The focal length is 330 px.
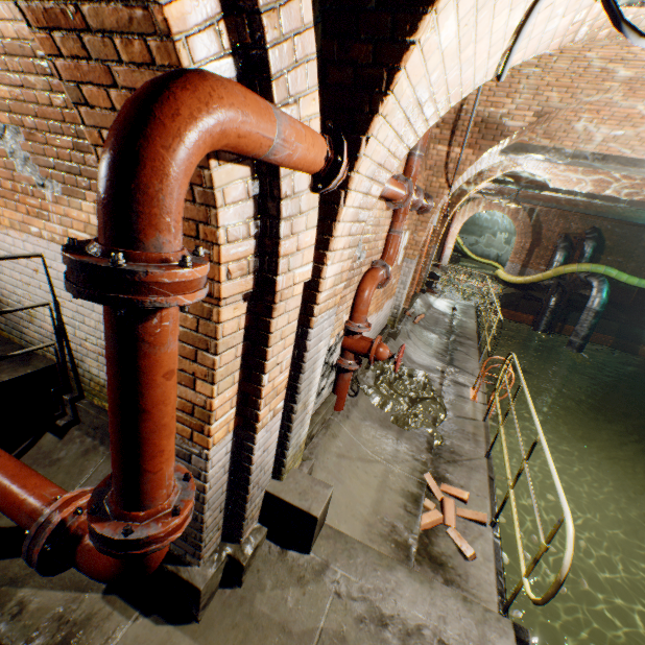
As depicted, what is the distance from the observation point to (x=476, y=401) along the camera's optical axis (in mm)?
6278

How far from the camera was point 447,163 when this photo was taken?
566cm

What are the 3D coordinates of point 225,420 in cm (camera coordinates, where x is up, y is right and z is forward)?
(-63, -62, 213)

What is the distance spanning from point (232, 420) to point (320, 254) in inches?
48.5

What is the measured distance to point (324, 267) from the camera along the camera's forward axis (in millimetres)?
2140

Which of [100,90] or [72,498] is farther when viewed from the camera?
[72,498]

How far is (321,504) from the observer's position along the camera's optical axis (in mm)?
2724

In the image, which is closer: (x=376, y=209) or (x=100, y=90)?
(x=100, y=90)

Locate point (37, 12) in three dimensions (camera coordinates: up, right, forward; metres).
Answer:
(1.09, -1.00, 1.19)

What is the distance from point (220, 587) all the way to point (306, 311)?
7.52ft

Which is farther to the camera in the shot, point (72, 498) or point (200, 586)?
point (200, 586)

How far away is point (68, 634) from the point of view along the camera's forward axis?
7.55ft

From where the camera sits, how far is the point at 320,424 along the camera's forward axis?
13.0 feet

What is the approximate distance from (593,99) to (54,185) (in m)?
5.87

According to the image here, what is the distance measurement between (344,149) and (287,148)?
0.45m

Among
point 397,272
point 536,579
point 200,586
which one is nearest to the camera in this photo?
point 200,586

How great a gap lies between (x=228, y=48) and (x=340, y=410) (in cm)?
391

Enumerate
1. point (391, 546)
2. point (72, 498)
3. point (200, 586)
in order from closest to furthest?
point (72, 498) → point (200, 586) → point (391, 546)

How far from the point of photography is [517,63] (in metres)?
2.43

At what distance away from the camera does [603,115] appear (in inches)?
171

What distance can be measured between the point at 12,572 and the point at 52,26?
358cm

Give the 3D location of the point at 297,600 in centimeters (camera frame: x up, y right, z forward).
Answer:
(-215, -19, 255)

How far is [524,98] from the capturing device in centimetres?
429
